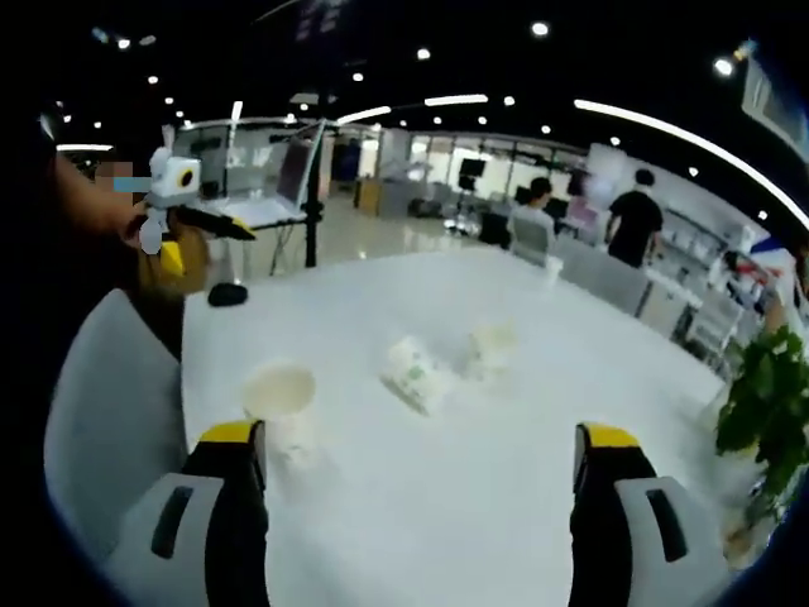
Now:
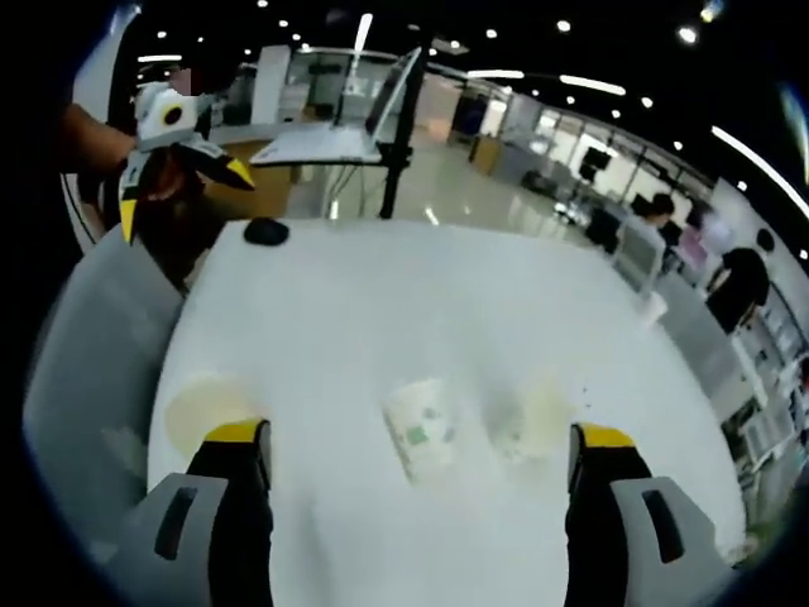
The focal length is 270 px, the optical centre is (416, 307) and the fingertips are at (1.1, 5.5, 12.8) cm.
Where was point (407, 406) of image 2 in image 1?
[400, 359]
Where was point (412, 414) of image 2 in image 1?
[406, 361]
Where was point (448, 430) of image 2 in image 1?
[434, 362]
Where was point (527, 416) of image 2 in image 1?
[482, 342]
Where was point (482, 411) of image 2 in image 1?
[448, 362]
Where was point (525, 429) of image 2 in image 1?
[483, 349]
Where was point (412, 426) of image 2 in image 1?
[410, 367]
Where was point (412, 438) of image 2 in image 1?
[413, 374]
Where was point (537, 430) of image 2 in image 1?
[493, 348]
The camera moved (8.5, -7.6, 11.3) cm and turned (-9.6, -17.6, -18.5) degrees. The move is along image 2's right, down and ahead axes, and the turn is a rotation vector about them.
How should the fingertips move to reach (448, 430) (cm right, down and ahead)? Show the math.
Match in image 1: (434, 362)
Lens distortion: too large to triangulate
Estimated depth ≈ 23.5 cm
Right of the camera ≈ 3.0 cm
Down from the camera ≈ 11.6 cm
Offset = (right, down, depth) − fingertips = (3.0, 11.6, 23.5) − (1.1, 5.5, 12.8) = (1.9, 6.1, 10.7) cm
Between the fingers? no
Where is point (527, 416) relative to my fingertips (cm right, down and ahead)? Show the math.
Match in image 1: (482, 342)
Lens distortion: too large to triangulate
Estimated depth ≈ 23.8 cm
Right of the camera ≈ 11.1 cm
Down from the camera ≈ 10.9 cm
Offset = (right, down, depth) − fingertips = (11.1, 10.9, 23.8) − (1.1, 5.5, 12.8) = (10.0, 5.4, 11.0) cm
Between the fingers? no
